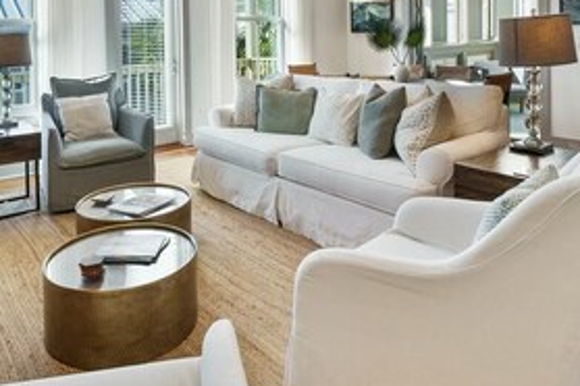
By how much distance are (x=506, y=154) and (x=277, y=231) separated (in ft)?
4.69

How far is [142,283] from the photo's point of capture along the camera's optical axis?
7.12 feet

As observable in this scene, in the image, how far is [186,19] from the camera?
5.80m

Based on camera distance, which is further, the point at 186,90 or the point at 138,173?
the point at 186,90

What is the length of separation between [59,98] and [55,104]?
32 cm

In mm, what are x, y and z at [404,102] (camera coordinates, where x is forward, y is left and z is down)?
(3397, -671, -552)

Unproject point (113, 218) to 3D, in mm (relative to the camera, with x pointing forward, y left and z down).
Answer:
(2816, 875, 115)

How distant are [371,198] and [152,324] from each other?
4.53 ft

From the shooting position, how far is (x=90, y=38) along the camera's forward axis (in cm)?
513

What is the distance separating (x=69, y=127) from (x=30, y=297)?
1767 millimetres

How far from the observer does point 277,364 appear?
2.27 meters

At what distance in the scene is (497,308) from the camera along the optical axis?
1.41m

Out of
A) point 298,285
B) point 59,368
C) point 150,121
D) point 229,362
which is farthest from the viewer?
point 150,121

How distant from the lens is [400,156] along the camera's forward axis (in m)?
3.28

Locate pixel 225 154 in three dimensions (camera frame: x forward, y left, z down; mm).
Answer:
(4151, 479, -298)

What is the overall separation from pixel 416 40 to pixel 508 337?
5648mm

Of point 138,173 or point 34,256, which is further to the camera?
point 138,173

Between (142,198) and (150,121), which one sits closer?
(142,198)

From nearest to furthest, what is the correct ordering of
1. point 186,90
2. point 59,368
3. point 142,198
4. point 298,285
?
1. point 298,285
2. point 59,368
3. point 142,198
4. point 186,90

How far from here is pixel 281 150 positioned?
3728mm

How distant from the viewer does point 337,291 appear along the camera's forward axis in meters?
1.66

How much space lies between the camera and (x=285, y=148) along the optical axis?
3.75 metres

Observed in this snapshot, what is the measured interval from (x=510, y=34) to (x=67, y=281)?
2441 mm
